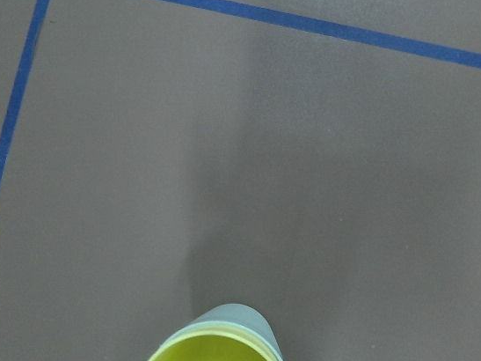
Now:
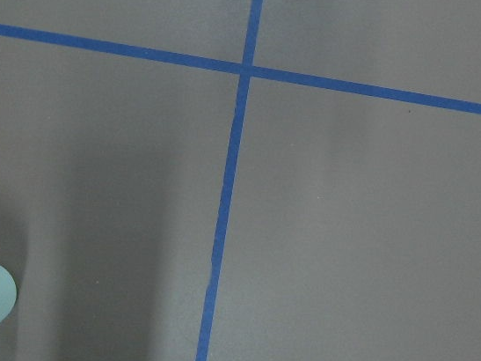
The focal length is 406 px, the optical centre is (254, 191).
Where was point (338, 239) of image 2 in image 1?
out of view
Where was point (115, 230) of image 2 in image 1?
[402, 280]
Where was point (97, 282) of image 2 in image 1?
[373, 344]
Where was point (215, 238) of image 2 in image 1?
out of view
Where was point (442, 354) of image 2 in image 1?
out of view
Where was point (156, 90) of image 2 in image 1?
[467, 104]
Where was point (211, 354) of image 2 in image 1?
out of view
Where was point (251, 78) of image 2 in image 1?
out of view
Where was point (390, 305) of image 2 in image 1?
out of view
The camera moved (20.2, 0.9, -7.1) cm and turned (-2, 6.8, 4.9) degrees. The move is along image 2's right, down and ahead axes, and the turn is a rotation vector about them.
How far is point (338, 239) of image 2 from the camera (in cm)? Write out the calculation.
In image 1: out of view, so can't triangulate
Estimated depth ≈ 38.6 cm
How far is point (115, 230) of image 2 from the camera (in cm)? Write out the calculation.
In image 1: (402, 280)
Lens distortion: small
Without the rotation = (402, 280) rotated by (2, -6.8, -4.9) degrees = (355, 252)
Parallax in x = 355 − 115 = 240 px
Pixels from centre = 355 − 254 = 101 px
Depth = (focal length × move right − pixels from centre × move ahead) / parallax = (406 × 20.2 − 101 × (-7.1)) / 240 = (8201.2 − (-717.1)) / 240 = 8918.3 / 240 = 37.2 cm
